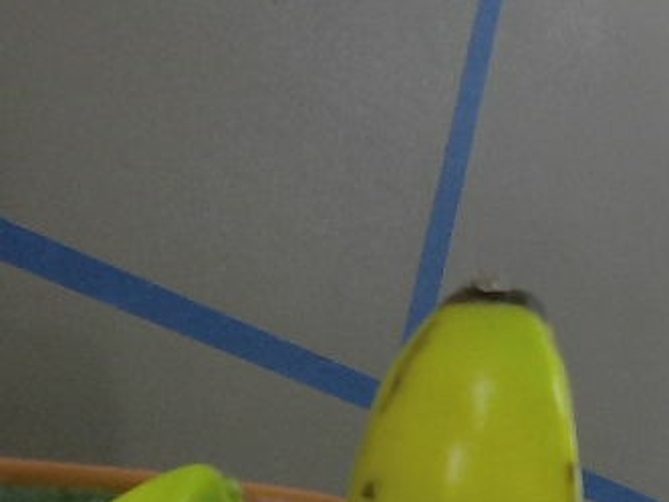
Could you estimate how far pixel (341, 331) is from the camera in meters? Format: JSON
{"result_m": 0.28}
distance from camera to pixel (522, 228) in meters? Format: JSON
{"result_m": 0.34}
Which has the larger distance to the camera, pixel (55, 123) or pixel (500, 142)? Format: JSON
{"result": "pixel (500, 142)"}
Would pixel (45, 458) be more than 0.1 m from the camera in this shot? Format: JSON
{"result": true}
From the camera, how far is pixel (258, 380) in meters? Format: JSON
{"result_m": 0.26}
